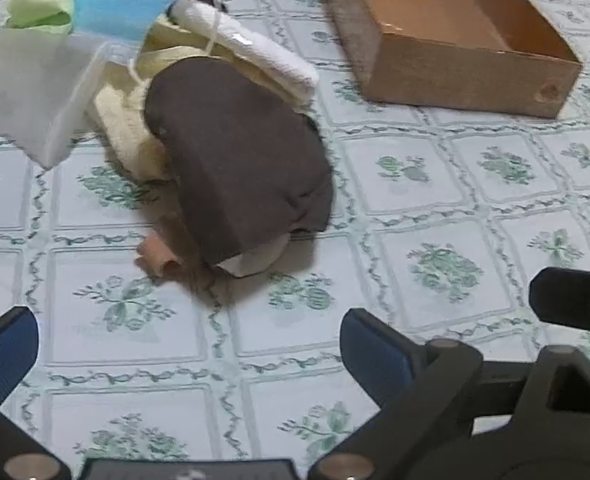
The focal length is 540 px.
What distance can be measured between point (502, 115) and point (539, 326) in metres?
0.216

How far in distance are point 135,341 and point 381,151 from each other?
0.228 metres

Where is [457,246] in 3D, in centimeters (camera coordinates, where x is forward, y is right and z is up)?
(35.5, 11.2, -0.6)

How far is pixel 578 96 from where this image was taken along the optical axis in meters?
0.510

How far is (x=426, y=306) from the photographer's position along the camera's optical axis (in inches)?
12.72

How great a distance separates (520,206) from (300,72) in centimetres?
19.6

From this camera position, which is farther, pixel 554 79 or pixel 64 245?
pixel 554 79

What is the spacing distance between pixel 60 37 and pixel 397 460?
0.373 m

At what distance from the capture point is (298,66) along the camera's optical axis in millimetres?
364

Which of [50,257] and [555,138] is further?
[555,138]

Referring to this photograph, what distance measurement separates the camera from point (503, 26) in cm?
55.1

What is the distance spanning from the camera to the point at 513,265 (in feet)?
1.157

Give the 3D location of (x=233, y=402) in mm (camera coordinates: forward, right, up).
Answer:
(265, -29, -83)

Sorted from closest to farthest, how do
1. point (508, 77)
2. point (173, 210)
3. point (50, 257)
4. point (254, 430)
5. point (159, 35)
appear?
point (254, 430), point (50, 257), point (173, 210), point (159, 35), point (508, 77)

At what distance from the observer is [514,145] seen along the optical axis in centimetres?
43.6

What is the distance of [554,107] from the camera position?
1.517 feet

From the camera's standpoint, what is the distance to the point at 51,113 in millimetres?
322

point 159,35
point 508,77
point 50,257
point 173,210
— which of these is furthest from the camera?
point 508,77

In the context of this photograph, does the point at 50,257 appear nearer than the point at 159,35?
Yes

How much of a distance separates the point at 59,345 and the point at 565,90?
0.469 metres

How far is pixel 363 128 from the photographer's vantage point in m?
0.408

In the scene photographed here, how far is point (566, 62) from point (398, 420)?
1.502 ft

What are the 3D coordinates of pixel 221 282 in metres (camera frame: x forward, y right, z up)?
(0.306, -0.042, -0.024)
